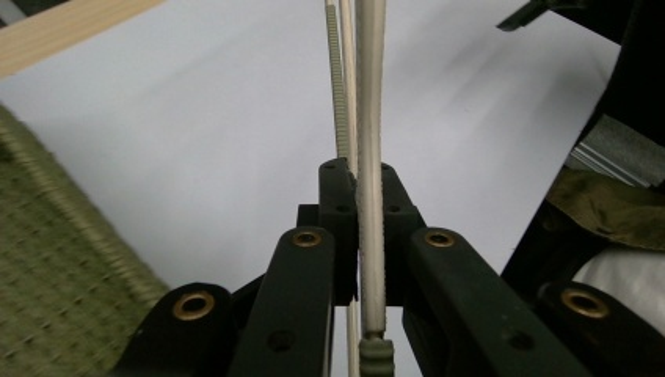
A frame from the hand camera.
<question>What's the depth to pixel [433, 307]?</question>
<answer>Seen from the camera, pixel [433, 307] lies at a depth of 2.6 inches.</answer>
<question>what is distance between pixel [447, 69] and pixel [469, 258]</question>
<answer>The distance from pixel [447, 69] to pixel [469, 258] is 16.3 inches.</answer>
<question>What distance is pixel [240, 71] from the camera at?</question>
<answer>Seen from the camera, pixel [240, 71] lies at a depth of 15.2 inches.</answer>
